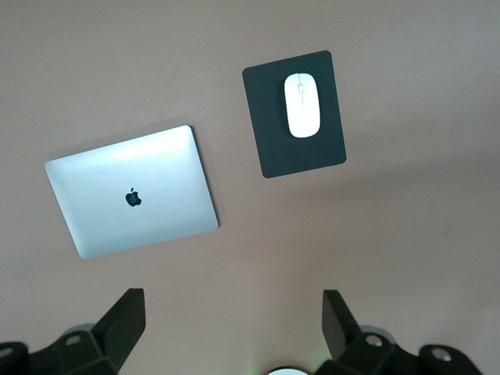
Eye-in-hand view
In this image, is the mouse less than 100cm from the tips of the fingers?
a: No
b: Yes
b

